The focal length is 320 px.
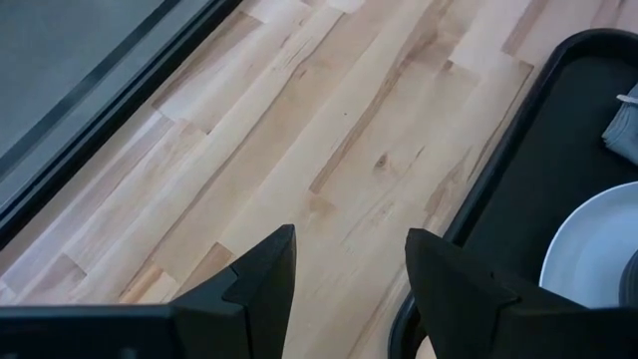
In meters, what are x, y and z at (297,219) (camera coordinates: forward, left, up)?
(0.346, 0.026, -0.039)

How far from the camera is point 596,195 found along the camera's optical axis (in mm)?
314

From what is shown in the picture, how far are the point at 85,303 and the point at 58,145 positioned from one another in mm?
202

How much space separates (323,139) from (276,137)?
0.182 ft

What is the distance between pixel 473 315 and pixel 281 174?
311mm

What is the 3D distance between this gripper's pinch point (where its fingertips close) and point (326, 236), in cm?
23.1

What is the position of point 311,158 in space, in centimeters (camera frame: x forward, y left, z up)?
(37.0, 1.2, 2.9)

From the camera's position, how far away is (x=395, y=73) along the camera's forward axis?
403 mm

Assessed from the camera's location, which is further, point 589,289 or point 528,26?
point 528,26

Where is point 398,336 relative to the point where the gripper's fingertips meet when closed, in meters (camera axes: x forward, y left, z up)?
(0.178, -0.058, -0.118)

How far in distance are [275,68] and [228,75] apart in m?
0.062

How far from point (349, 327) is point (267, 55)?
13.44 inches

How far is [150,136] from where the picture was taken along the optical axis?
0.395 m

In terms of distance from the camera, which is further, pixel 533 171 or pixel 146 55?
pixel 146 55

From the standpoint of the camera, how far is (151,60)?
42.9cm

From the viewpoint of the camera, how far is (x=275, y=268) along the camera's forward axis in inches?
2.98

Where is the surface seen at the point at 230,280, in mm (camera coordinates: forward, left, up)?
(67, 19, -20)

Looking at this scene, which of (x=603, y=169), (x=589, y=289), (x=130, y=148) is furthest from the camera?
(x=130, y=148)

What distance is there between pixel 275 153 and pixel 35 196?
28.7 centimetres

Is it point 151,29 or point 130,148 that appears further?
point 151,29

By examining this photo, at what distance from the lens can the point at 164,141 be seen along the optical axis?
1.282 ft

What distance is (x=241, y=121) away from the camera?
0.392m

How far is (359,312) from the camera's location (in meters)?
0.311

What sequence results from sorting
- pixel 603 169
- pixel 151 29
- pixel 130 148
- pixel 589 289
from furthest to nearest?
pixel 151 29 > pixel 130 148 > pixel 603 169 > pixel 589 289

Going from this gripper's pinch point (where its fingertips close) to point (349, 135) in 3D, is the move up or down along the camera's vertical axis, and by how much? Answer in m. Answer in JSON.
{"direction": "up", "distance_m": 0.075}

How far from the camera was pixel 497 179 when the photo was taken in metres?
0.345

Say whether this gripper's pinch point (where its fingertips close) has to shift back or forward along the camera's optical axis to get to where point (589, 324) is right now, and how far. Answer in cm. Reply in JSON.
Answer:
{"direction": "back", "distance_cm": 6.8}
